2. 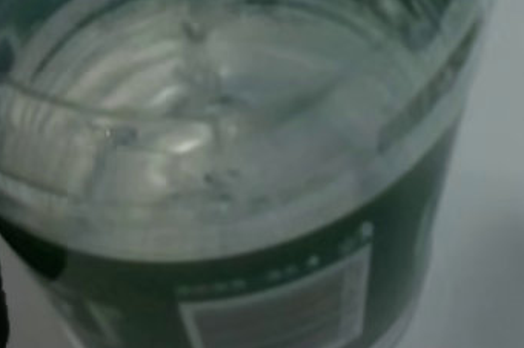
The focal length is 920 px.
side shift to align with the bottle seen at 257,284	left by 1.5 cm
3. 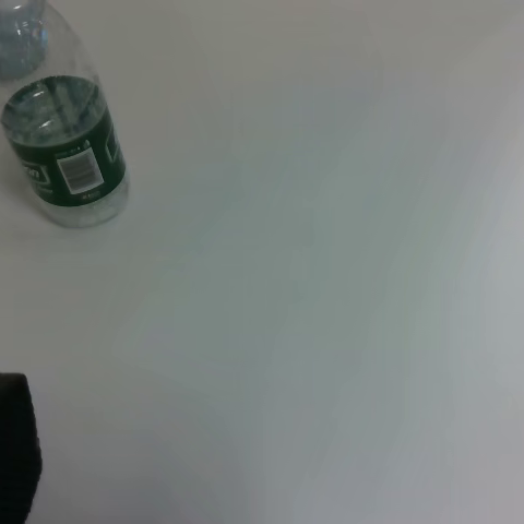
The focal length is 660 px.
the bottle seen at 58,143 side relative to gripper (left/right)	left
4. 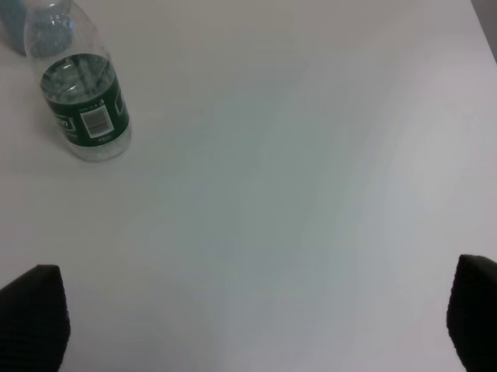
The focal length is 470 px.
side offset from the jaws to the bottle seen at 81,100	left by 12.4 cm
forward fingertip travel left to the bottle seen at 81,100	24.3 cm
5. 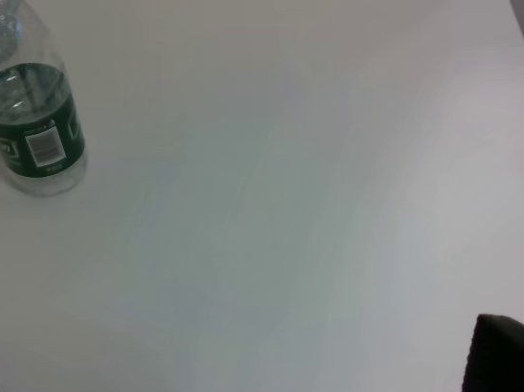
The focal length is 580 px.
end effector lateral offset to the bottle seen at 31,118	left by 11.3 cm
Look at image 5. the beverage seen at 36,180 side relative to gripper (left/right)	left
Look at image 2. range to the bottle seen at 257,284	9.2 cm
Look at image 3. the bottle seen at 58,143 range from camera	34.4 cm
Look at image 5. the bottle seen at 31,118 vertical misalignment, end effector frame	up by 0.5 cm
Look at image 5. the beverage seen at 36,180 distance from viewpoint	38.9 cm
